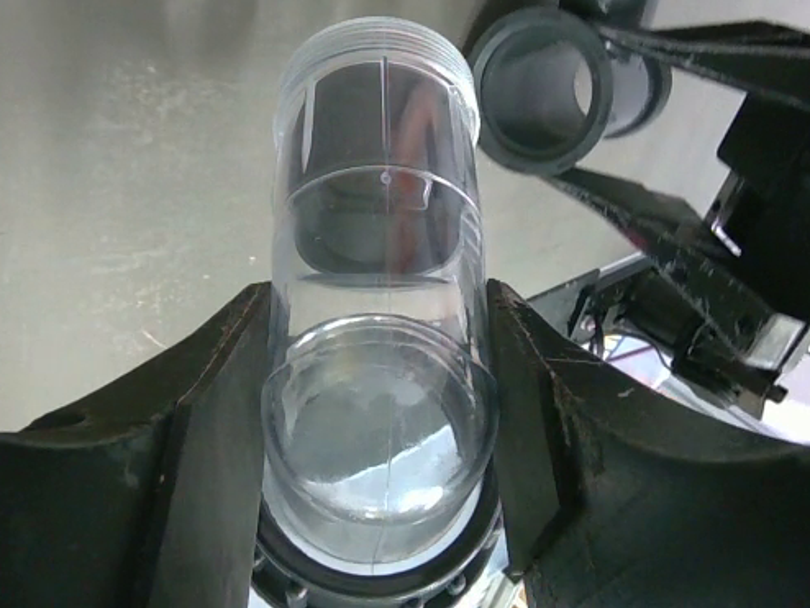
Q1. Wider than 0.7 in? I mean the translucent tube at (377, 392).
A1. yes

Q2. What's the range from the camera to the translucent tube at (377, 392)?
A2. 111 mm

